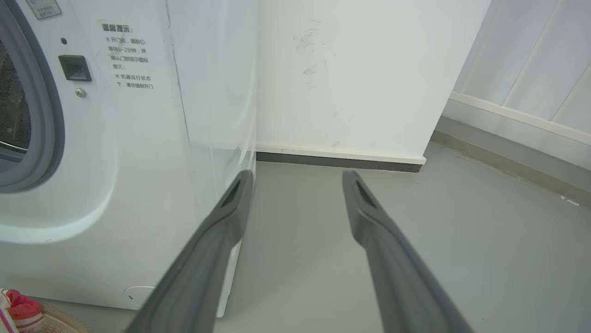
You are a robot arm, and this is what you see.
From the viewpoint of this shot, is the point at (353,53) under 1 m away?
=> Yes
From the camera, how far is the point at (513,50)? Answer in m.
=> About 1.058 m
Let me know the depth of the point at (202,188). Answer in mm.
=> About 270 mm
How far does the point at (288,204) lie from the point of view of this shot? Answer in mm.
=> About 754 mm
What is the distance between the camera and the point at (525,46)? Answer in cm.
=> About 102.5 cm
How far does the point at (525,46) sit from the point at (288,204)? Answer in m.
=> About 1.344 m
